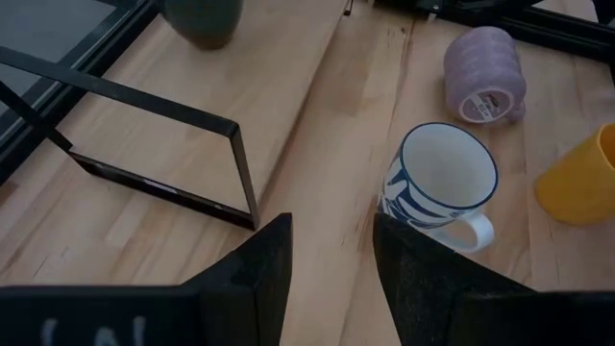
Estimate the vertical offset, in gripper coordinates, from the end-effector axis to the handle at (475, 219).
down 63 mm
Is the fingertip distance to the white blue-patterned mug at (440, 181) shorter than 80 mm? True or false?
false
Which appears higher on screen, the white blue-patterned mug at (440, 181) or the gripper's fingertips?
the white blue-patterned mug at (440, 181)
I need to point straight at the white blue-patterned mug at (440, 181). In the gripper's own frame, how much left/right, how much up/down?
right 97 mm, down 36 mm
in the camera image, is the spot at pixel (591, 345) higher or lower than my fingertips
lower
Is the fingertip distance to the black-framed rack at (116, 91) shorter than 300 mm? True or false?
true
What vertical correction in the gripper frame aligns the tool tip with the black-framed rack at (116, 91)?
up 40 mm
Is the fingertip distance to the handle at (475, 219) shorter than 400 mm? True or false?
true
